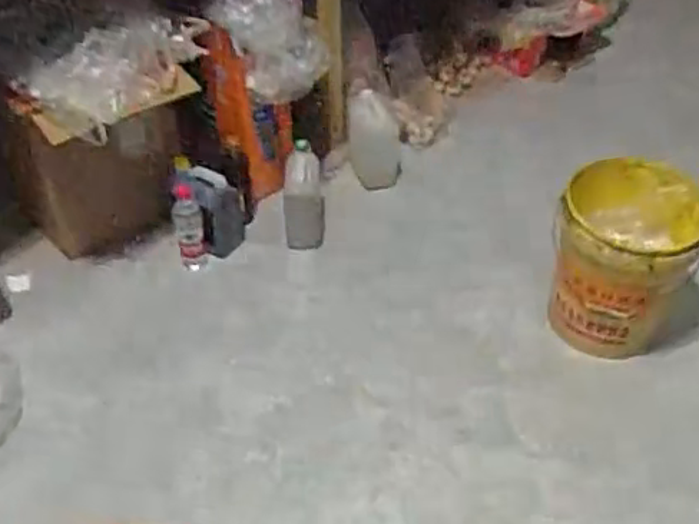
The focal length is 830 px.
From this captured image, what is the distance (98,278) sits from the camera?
2131 mm

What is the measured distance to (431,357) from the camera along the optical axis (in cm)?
194.3

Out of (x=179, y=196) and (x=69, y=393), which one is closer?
(x=69, y=393)

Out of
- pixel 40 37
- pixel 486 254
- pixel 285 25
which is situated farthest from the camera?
pixel 486 254

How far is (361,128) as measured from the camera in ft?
7.30

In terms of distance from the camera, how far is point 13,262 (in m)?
2.13

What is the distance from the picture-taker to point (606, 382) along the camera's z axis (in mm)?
1853

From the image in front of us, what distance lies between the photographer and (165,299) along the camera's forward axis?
6.889 ft

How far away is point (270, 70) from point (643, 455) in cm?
121.8

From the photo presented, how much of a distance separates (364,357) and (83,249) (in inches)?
31.09

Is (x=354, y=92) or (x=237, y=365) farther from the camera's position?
(x=354, y=92)

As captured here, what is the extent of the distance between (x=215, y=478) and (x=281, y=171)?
803mm

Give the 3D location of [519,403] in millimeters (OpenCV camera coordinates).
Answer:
(375, 312, 1830)

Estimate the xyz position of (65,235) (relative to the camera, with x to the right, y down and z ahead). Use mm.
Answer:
(-724, -68, 2163)

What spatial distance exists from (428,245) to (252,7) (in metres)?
0.74

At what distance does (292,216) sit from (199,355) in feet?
1.40

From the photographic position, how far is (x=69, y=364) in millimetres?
1977

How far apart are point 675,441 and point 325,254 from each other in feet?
3.12

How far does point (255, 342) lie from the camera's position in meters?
1.97

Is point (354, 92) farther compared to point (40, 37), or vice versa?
point (354, 92)

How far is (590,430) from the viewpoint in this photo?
5.842 ft

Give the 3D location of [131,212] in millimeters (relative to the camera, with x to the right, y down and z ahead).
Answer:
(-547, -124, 2120)

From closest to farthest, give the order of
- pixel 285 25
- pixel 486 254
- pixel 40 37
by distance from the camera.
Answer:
pixel 40 37, pixel 285 25, pixel 486 254
